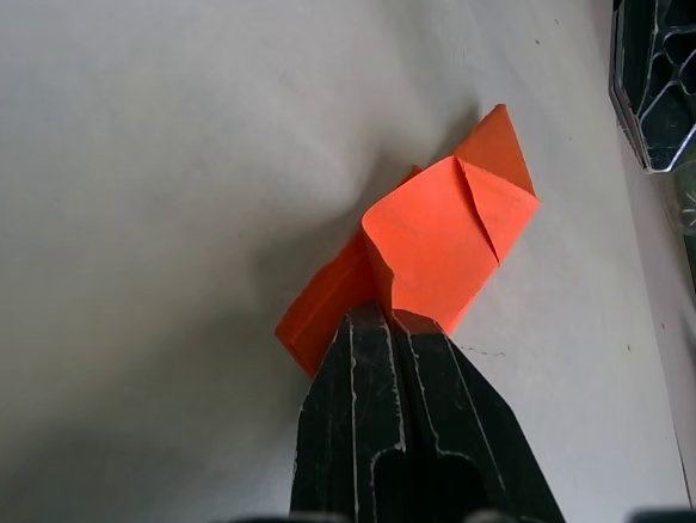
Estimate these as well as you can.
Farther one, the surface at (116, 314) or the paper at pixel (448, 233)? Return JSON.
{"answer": "paper at pixel (448, 233)"}

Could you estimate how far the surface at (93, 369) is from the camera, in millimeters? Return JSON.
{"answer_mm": 70}

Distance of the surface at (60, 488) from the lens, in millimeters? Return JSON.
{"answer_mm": 65}

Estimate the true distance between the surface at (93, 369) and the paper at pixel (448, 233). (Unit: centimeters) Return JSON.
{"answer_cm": 9.1}

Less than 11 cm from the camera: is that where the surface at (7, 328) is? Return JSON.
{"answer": true}

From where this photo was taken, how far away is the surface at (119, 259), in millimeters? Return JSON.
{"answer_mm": 76}

